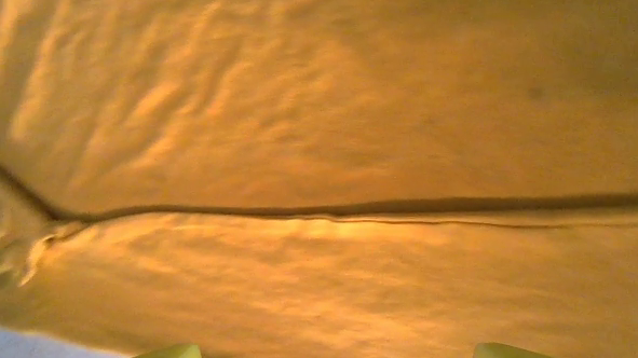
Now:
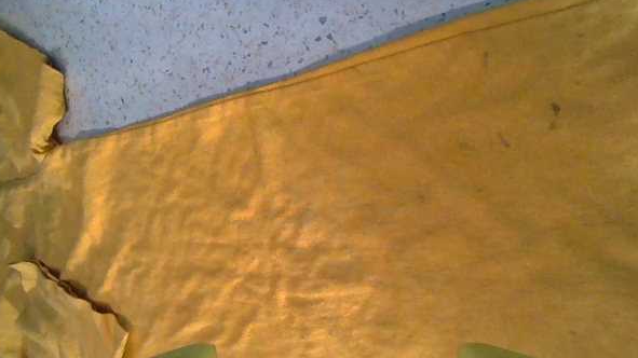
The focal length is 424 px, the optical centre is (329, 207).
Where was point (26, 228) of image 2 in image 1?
out of view
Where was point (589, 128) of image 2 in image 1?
out of view
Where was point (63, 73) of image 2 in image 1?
out of view
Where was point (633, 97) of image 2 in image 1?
out of view
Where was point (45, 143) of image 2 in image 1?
out of view
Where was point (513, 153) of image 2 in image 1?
out of view
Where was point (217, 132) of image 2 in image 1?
out of view
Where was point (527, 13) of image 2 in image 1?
out of view
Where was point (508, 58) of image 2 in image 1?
out of view
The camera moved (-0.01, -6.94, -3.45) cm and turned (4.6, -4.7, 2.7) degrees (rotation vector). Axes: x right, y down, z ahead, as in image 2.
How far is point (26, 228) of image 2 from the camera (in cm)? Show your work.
Same point in image 1: out of view, so can't triangulate
Depth ≈ 41.4 cm
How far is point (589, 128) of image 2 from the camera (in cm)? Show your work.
Same point in image 1: out of view, so can't triangulate
Depth ≈ 15.9 cm
